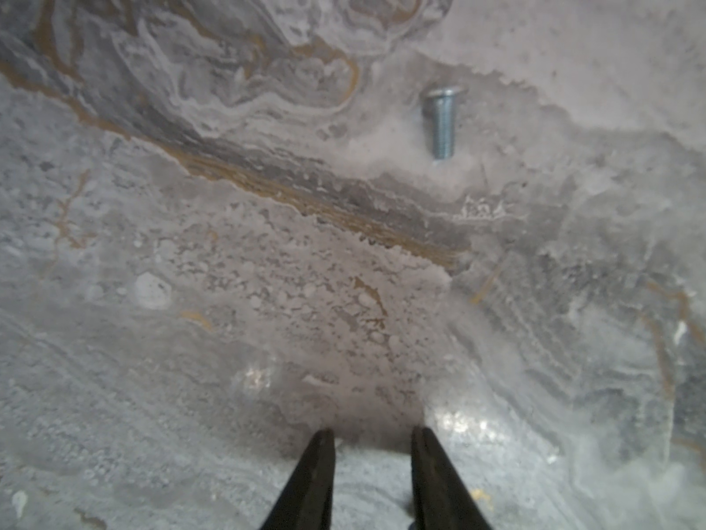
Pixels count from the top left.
### Distance, the spot at pixel x=691, y=215 to the spot at pixel x=510, y=337?
A: 5.8 cm B: 4.2 cm
A

### please estimate depth for the spot at pixel x=691, y=215
A: 7.6 cm B: 3.7 cm
A

### how far away is the spot at pixel x=157, y=213 from the camera in this shot
A: 4.1 cm B: 8.4 cm
B

### Tell me the distance from the viewpoint to the spot at pixel x=183, y=388.
A: 6.4 cm B: 9.4 cm
B

### How far is the spot at pixel x=510, y=337 from where the picture was taken?
A: 8.5 cm B: 12.6 cm
A

